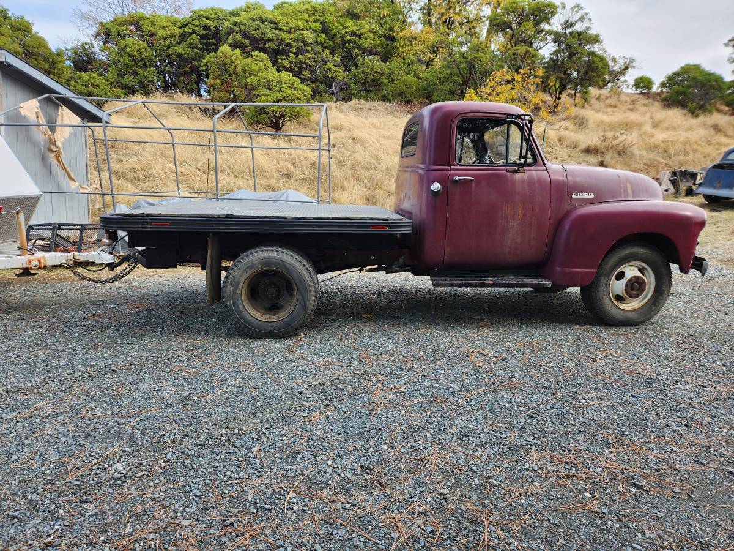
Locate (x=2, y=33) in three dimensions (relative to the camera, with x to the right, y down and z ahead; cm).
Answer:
(-1674, -1112, 2131)

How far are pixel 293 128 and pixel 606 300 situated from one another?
1734 cm

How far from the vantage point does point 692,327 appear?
4.88 m

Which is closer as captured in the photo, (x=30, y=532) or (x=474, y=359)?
(x=30, y=532)

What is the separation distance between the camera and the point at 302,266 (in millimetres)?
4391

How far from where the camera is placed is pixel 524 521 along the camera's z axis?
212 centimetres

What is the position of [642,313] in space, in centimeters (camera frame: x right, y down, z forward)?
(289, 40, 487)

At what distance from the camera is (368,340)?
4.40 meters

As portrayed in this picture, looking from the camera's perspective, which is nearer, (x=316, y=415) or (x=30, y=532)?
(x=30, y=532)

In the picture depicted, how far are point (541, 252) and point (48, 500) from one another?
4396 mm

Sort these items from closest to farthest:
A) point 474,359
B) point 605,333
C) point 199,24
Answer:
point 474,359, point 605,333, point 199,24

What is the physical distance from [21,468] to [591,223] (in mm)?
4821

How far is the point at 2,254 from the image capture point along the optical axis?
4523 mm

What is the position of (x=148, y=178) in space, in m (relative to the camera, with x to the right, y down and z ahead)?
(-6.73, -2.99, 14.31)

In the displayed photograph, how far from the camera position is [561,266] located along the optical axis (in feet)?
15.3

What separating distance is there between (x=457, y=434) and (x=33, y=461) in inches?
92.4

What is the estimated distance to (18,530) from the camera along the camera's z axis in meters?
1.98

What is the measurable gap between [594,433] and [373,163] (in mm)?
14349

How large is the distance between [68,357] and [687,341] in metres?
5.60

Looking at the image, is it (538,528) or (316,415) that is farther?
(316,415)

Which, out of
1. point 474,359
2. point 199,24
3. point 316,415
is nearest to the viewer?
point 316,415

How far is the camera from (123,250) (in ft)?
19.1

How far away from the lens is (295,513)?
214 cm
